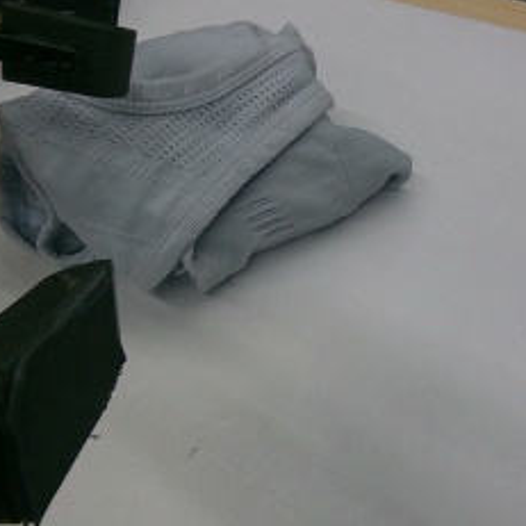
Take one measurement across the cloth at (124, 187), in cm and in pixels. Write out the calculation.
Actual span ~ 17.3 cm
Endpoints: (12, 236), (329, 98)
Span in pixels = sqrt((329 - 12)**2 + (236 - 98)**2) = 346 px
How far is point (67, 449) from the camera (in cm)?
7.2
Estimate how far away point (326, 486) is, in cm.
19.0
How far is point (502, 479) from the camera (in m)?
0.189
